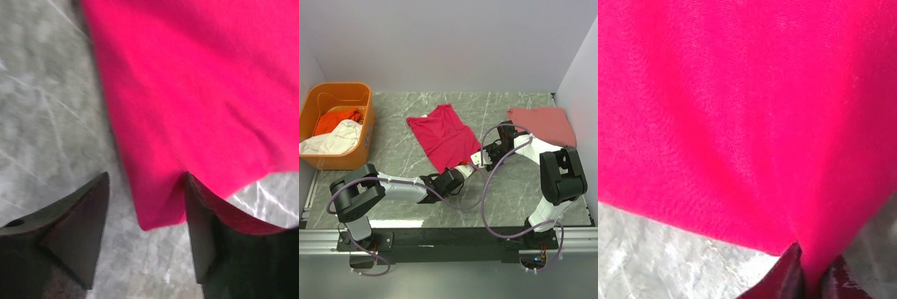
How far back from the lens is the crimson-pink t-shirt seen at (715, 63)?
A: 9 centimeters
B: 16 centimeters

B

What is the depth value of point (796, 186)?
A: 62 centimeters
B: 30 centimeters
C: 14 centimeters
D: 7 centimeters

C

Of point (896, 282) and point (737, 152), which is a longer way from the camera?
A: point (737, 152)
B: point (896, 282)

A

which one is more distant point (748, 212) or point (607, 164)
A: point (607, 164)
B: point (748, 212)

A

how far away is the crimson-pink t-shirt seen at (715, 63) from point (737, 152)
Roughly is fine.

3 centimeters

